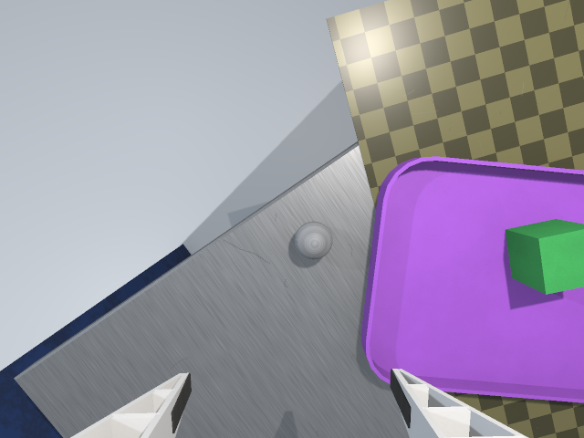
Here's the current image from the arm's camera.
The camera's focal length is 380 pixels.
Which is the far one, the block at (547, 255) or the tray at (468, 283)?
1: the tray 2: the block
1
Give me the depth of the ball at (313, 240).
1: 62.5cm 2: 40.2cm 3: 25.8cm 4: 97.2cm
3
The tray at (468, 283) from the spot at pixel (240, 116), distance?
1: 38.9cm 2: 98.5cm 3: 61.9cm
2
